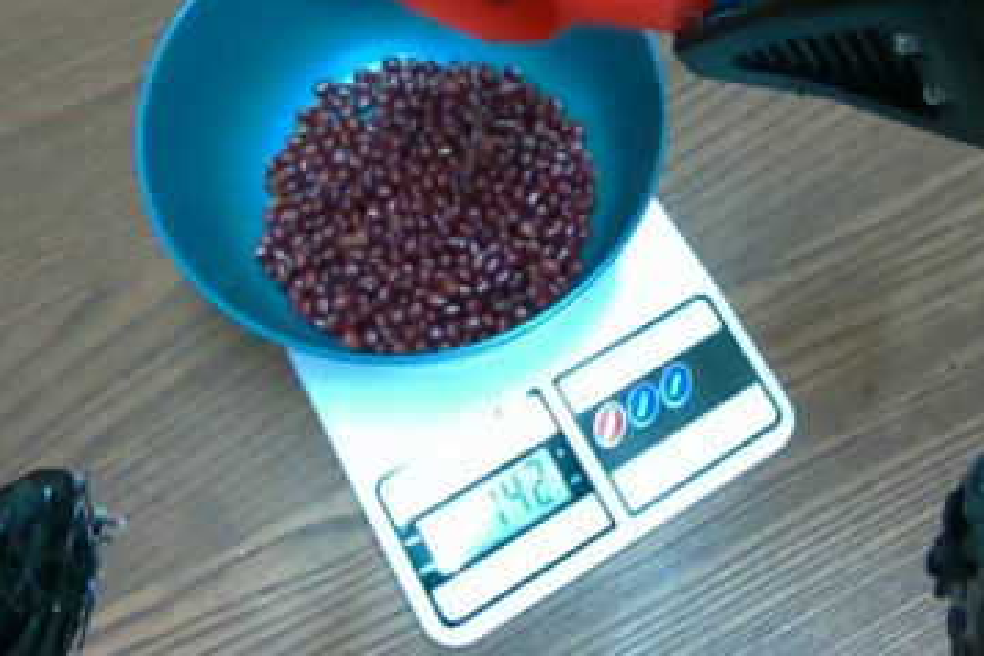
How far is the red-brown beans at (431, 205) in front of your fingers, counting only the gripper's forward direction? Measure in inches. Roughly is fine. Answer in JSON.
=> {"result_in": 8}
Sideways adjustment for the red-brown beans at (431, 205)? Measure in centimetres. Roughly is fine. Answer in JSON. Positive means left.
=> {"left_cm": 3}
